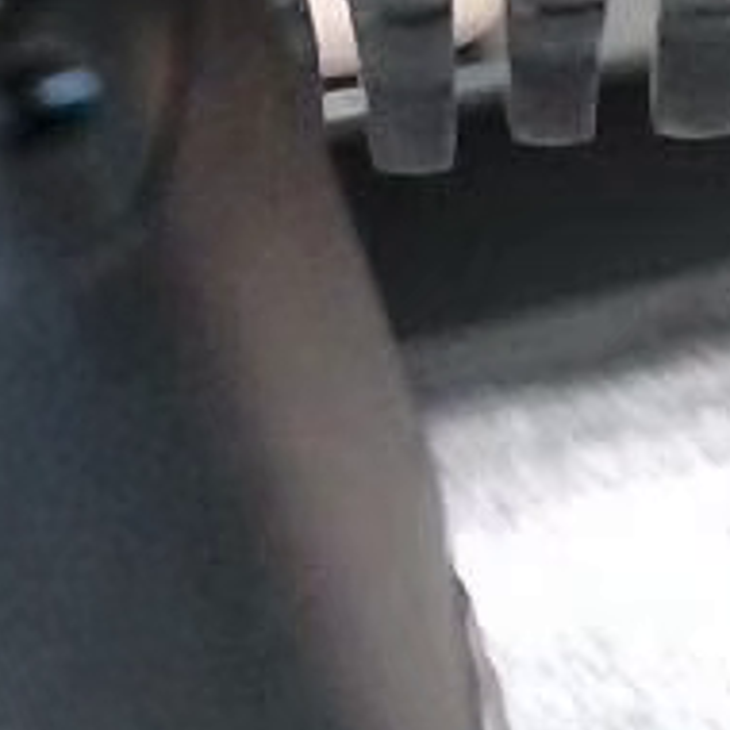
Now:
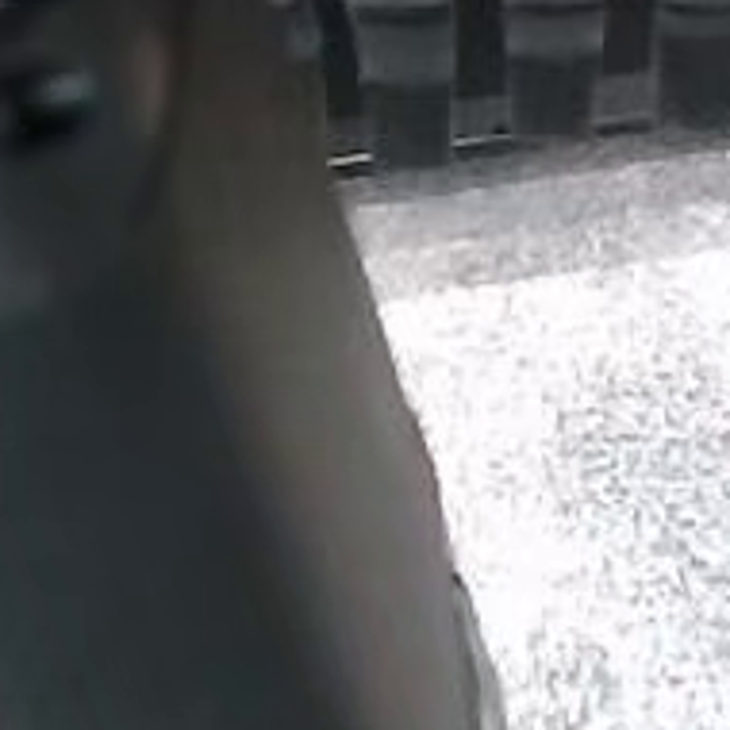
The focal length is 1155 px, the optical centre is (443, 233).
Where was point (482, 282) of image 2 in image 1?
hidden
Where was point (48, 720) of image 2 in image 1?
on the gripper
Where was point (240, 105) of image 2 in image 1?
on the gripper
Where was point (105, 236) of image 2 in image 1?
on the gripper
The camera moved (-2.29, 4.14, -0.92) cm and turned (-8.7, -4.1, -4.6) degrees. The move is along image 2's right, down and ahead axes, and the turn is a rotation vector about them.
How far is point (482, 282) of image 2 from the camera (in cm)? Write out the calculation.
Same point in image 1: hidden, so can't triangulate
Depth ≈ 56.1 cm
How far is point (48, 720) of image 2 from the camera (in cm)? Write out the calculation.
Same point in image 1: it moves with the camera, so can't triangulate
Depth ≈ 7.2 cm
